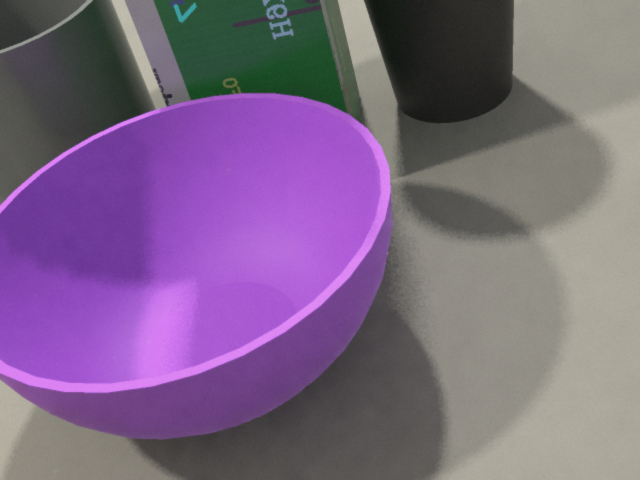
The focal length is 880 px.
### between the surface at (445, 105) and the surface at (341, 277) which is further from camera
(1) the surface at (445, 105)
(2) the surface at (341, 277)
1

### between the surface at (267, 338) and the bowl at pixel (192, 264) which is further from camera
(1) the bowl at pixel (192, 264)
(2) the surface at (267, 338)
1

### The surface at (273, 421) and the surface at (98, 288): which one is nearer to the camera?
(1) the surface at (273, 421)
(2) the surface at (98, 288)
1

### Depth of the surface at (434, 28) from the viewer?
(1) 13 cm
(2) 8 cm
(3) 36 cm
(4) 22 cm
3

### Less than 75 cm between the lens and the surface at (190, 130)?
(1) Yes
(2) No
1

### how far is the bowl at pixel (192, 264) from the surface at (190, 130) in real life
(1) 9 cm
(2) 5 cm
2

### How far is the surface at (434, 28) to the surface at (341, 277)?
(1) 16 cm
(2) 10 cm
1

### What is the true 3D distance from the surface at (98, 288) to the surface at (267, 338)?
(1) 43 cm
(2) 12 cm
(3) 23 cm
2

